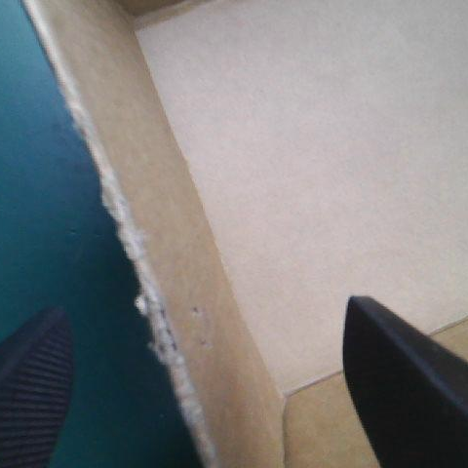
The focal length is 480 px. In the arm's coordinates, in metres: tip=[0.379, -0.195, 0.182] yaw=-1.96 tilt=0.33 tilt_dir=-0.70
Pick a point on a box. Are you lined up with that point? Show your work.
Box: at (332, 161)
Spot straight below the gripper: (183, 271)
Offset right in the image ~ 0.067 m
Offset up in the image ~ 0.047 m
Image right, in the arm's axes = (cos(yaw), sin(yaw)) = (cos(-1.96), sin(-1.96)) = (-0.379, -0.925)
Image up, in the arm's axes = (-sin(yaw), cos(yaw)) = (0.925, -0.379)
Move = offset right * image right + offset up * image up = 0.067 * (-0.379, -0.925) + 0.047 * (0.925, -0.379) = (0.018, -0.080) m
New position = tip + move = (0.379, -0.195) + (0.018, -0.080) = (0.397, -0.275) m
Distance to move = sqrt(0.018**2 + (-0.080)**2) = 0.082 m
Lined up (within 0.02 m)? 0.082 >= 0.02, so no
